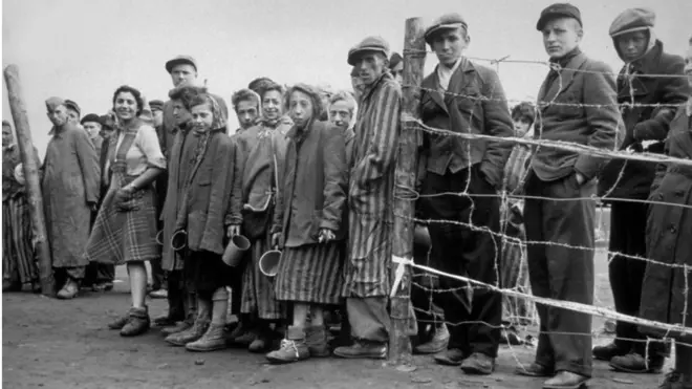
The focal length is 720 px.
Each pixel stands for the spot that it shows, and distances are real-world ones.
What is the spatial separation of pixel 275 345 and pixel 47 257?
3680 mm

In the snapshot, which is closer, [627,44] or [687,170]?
[687,170]

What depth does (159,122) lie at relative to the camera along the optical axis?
7.60 metres

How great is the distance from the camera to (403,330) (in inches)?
182

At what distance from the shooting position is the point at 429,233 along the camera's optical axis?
4719mm

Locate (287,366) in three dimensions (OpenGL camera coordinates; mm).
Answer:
(-369, -1090, -4594)

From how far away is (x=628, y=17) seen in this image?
15.5ft

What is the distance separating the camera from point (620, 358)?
4578 millimetres

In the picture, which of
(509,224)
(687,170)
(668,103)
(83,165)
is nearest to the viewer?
(687,170)

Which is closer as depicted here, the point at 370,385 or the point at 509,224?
the point at 370,385

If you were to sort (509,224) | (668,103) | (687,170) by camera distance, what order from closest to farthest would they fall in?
1. (687,170)
2. (668,103)
3. (509,224)

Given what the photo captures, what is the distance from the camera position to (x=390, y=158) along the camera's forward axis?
15.4 feet

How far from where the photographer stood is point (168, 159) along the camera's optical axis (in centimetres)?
618

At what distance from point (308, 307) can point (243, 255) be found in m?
0.61

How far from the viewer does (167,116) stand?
624cm

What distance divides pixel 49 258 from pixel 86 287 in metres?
0.75

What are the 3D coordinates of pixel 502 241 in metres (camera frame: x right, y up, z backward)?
(0.92, -0.28, -4.27)

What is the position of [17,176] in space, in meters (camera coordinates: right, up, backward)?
(-3.74, 0.20, -8.24)

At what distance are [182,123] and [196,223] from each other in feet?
3.03

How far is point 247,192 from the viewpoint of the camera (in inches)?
208

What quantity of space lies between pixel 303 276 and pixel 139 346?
141 cm

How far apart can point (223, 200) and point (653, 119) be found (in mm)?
2930

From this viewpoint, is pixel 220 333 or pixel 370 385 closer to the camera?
pixel 370 385
